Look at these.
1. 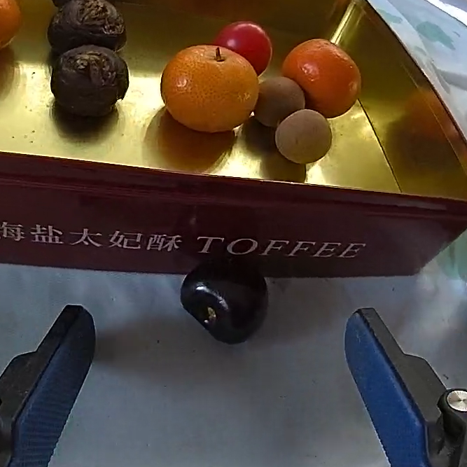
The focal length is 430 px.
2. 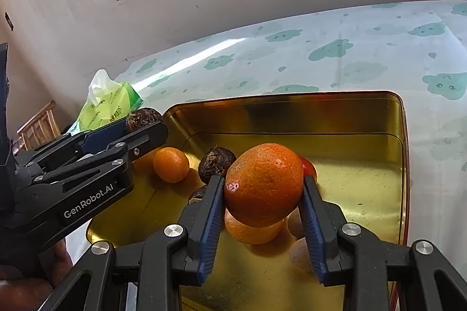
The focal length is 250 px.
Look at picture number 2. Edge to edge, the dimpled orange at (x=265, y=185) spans 35 mm.
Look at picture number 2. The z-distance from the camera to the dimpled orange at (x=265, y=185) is 102 mm.
